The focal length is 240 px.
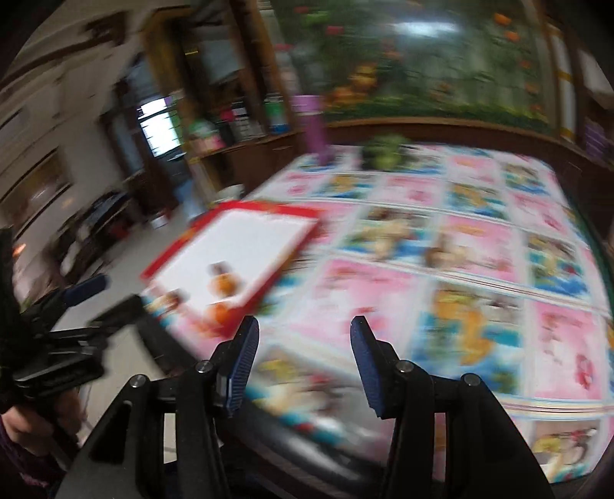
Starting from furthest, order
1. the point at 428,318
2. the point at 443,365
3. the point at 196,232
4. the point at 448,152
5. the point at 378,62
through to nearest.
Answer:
the point at 378,62 → the point at 448,152 → the point at 196,232 → the point at 428,318 → the point at 443,365

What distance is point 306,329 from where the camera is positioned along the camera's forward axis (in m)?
0.245

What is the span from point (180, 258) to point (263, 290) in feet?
0.755

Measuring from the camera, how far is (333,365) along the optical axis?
8.06 inches

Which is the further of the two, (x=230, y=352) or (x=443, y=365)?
(x=443, y=365)

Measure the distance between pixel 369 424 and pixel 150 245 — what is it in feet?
9.950

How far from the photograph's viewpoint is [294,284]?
0.998ft

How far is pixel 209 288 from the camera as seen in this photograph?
0.329m

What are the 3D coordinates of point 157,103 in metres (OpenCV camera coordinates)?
(-3.283, -3.485, 3.662)

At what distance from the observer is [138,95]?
119.73 inches

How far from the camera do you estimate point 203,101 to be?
5.522 ft

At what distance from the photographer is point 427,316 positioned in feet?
0.705

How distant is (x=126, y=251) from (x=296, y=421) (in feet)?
11.339

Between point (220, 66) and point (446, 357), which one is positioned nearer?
point (446, 357)

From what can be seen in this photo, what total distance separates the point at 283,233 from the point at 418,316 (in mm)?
255

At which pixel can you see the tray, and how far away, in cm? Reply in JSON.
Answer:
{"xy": [234, 246], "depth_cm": 39.9}

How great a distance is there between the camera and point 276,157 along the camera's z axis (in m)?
1.520

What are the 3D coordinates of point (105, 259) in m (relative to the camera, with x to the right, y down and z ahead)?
(-2.807, 0.000, 2.462)
